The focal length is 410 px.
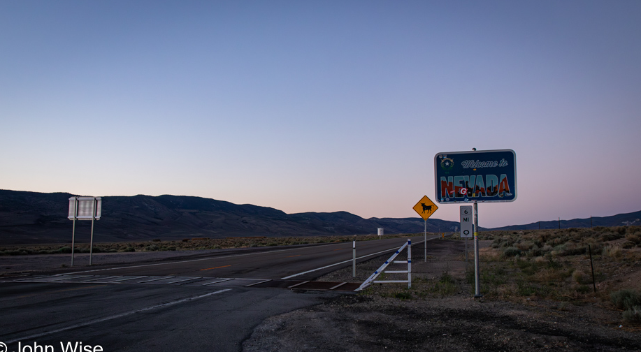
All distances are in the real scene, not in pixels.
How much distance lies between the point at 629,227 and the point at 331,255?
24.2 meters

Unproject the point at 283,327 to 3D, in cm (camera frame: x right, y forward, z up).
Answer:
(-64, 707, -262)

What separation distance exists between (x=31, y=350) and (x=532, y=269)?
15610 millimetres

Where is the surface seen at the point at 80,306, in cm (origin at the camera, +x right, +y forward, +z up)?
(-525, 904, -287)

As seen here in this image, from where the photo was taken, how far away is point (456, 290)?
1128 centimetres

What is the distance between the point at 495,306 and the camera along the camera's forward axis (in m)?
8.75

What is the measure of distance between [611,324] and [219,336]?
674 cm

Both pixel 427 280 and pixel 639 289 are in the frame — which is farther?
pixel 427 280

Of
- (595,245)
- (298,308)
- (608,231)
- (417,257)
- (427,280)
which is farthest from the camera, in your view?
(608,231)

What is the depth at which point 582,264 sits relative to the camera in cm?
1632

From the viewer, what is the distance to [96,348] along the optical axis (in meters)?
5.83

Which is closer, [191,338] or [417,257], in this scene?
[191,338]

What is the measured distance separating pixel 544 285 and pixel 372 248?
2605cm

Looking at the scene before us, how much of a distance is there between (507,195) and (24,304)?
11.5 m

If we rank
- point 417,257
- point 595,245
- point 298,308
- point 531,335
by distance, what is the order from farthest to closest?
point 417,257 → point 595,245 → point 298,308 → point 531,335

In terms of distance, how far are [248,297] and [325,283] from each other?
3585mm

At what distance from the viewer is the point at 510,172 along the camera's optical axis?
1002cm

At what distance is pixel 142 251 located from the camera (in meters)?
40.3

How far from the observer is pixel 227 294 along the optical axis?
1089 centimetres

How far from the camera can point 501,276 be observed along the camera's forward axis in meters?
14.0

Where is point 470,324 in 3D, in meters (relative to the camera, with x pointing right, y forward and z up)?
(2.58, 7.04, -2.56)

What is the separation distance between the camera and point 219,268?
738 inches
